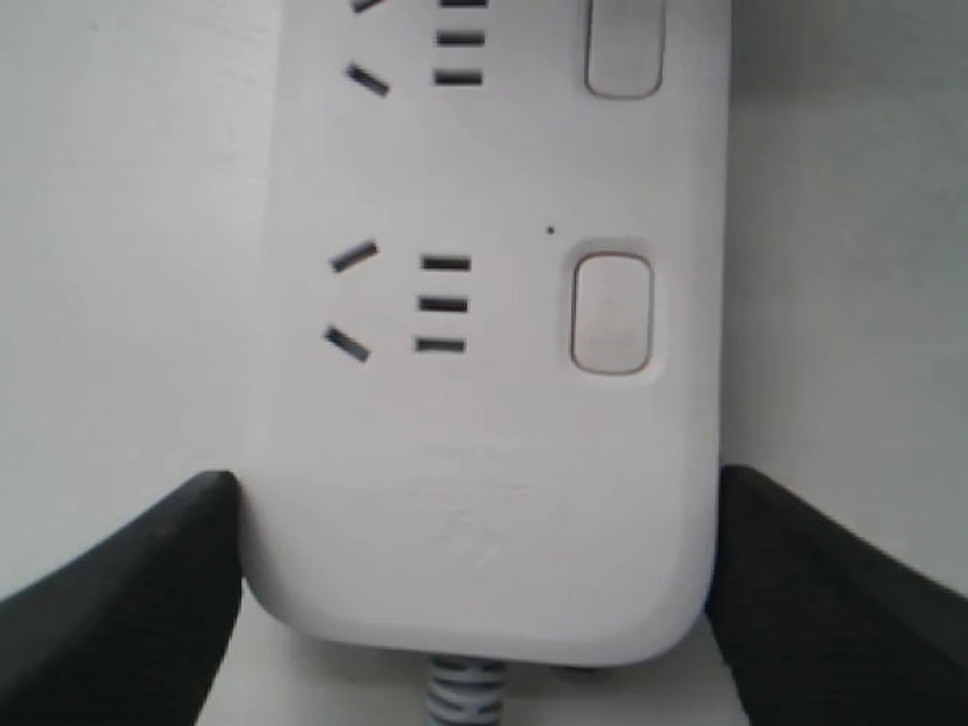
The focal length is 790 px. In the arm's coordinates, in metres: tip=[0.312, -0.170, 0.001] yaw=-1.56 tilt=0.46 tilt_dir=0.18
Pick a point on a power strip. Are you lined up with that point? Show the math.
Power strip: at (480, 478)
Spot straight below the gripper: (479, 558)
Gap right in the picture ~ 0.001 m
Gap up in the picture ~ 0.012 m
Picture right, in the arm's axes = (cos(yaw), sin(yaw)) = (cos(-1.56), sin(-1.56)) = (0.011, -1.000)
Picture up, in the arm's axes = (-sin(yaw), cos(yaw)) = (1.000, 0.011)
Move = gap right * picture right + gap up * picture up = 0.001 * (0.011, -1.000) + 0.012 * (1.000, 0.011) = (0.012, -0.001) m
New position = tip + move = (0.312, -0.170) + (0.012, -0.001) = (0.324, -0.171) m
Length of the move = sqrt(0.012**2 + (-0.001)**2) = 0.012 m
Lined up (within 0.02 m)? 0.012 < 0.02, so yes
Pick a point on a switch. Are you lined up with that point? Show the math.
Switch: at (626, 27)
Spot straight below the gripper: (479, 558)
Gap right in the picture ~ 0.023 m
Gap up in the picture ~ 0.080 m
Picture right, in the arm's axes = (cos(yaw), sin(yaw)) = (cos(-1.56), sin(-1.56)) = (0.011, -1.000)
Picture up, in the arm's axes = (-sin(yaw), cos(yaw)) = (1.000, 0.011)
Move = gap right * picture right + gap up * picture up = 0.023 * (0.011, -1.000) + 0.080 * (1.000, 0.011) = (0.080, -0.022) m
New position = tip + move = (0.312, -0.170) + (0.080, -0.022) = (0.392, -0.192) m
Length of the move = sqrt(0.080**2 + (-0.022)**2) = 0.083 m
Lined up (within 0.02 m)? 0.083 >= 0.02, so no
